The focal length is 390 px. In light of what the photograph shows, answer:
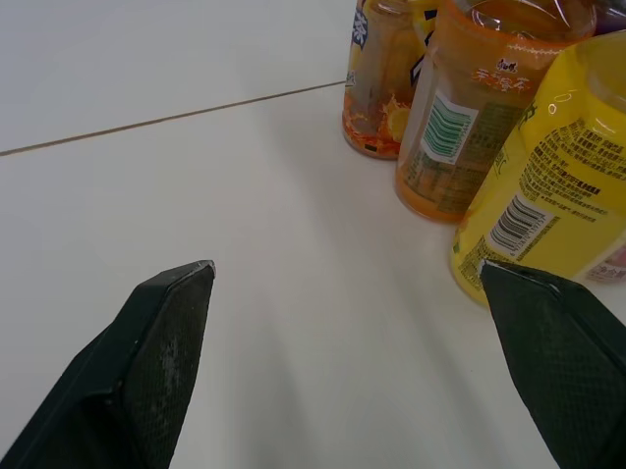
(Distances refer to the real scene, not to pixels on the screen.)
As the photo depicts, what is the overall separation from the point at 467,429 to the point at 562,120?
12.7 centimetres

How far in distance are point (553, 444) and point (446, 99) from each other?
0.143 metres

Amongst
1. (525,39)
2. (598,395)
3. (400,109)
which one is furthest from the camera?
(400,109)

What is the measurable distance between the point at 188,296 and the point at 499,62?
0.145 meters

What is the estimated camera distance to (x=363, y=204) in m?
0.239

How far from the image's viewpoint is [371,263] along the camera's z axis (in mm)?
214

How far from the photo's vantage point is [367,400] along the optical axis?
16.9 centimetres

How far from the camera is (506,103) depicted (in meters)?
0.160

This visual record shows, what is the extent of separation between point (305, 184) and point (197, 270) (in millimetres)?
164

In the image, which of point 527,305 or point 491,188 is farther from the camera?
point 491,188

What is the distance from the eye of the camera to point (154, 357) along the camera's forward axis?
2.58 inches

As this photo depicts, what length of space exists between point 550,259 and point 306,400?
0.118 meters

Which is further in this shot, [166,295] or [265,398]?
[265,398]

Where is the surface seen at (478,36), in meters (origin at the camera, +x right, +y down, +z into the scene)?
(0.064, -0.077, 0.148)

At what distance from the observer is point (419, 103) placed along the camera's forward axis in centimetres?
19.3

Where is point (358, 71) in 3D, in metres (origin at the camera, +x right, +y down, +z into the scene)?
(0.026, -0.094, 0.221)

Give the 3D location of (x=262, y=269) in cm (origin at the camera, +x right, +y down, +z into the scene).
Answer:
(-2.7, 1.9, 20.8)

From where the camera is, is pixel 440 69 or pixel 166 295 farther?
pixel 440 69

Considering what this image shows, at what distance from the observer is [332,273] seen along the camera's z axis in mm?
209

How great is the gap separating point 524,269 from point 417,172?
13.2cm

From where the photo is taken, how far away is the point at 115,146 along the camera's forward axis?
0.259 m

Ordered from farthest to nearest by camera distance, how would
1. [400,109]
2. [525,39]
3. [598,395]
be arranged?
[400,109] > [525,39] > [598,395]

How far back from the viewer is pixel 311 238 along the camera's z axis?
0.729 feet
